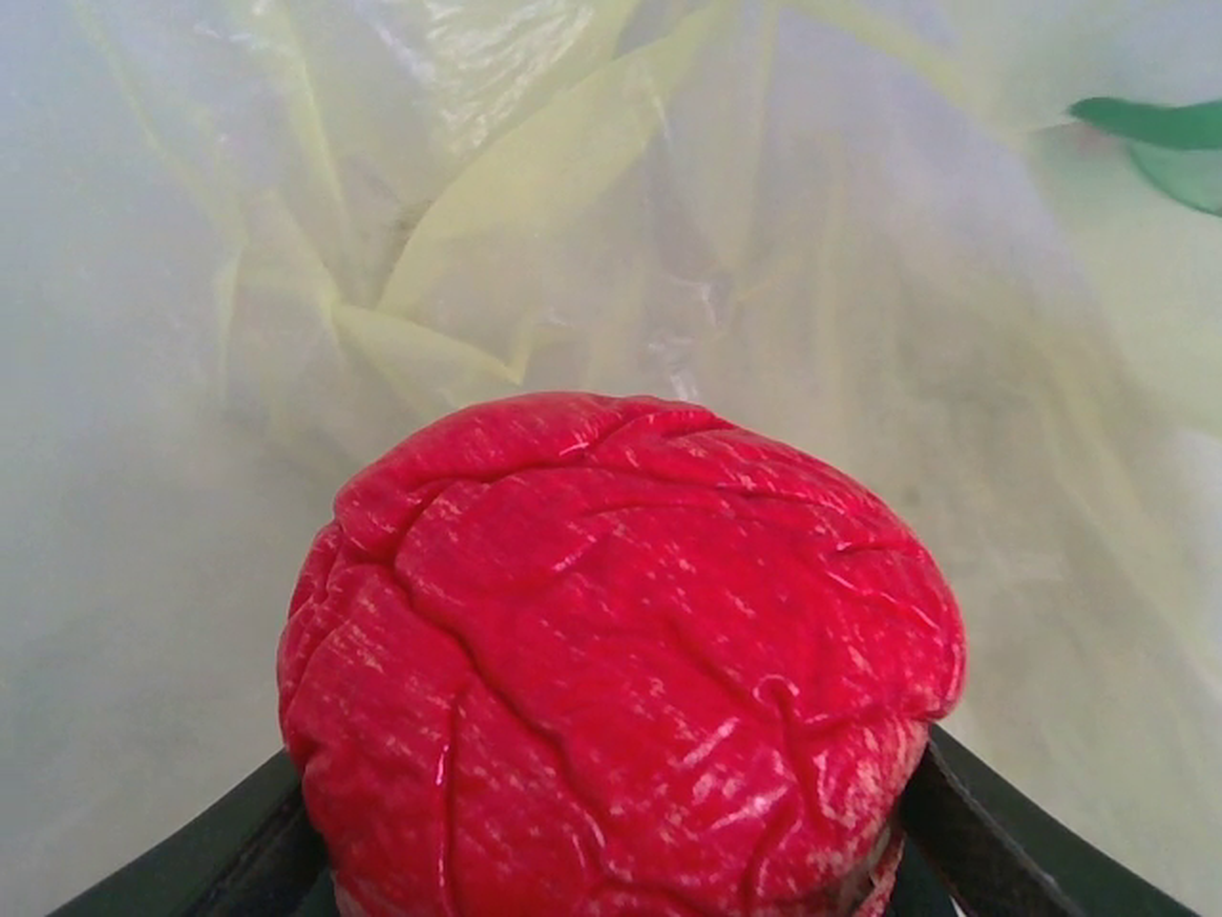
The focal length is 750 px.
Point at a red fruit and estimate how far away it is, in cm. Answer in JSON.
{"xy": [623, 650], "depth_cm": 6.5}
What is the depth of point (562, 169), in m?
0.227
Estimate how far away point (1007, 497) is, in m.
0.218
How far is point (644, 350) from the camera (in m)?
0.208
